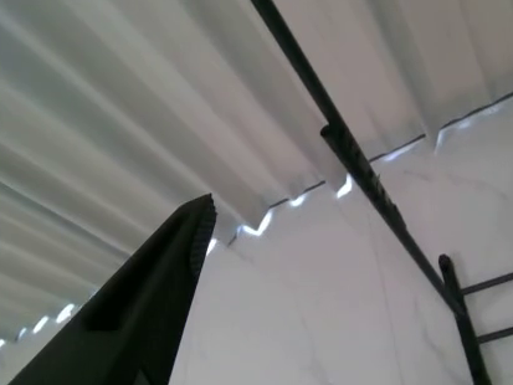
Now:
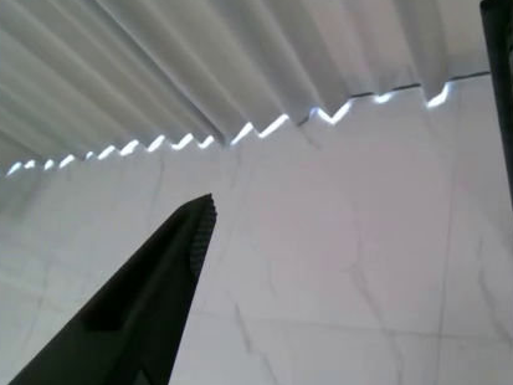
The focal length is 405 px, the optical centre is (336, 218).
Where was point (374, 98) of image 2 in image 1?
[290, 203]
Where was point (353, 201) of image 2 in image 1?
[295, 301]
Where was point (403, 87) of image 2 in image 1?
[312, 187]
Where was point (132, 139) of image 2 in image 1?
[66, 304]
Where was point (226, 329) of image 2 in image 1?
out of view
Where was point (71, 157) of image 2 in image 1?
[1, 341]
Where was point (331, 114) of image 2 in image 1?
[255, 228]
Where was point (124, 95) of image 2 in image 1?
[51, 263]
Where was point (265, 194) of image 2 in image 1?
[212, 319]
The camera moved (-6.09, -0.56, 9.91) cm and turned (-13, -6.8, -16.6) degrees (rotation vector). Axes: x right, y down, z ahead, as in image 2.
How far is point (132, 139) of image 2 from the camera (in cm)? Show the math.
Same point in image 1: (66, 304)
Lens distortion: small
With the camera's turn undone = (66, 304) rotated by (13, 6.8, 16.6) degrees = (131, 141)
Parallax in y = 141 - 139 = 2 px, too small to triangulate
Estimated depth ~ 201.1 cm
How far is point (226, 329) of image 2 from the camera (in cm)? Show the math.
Same point in image 1: out of view, so can't triangulate
Estimated depth ~ 125.4 cm
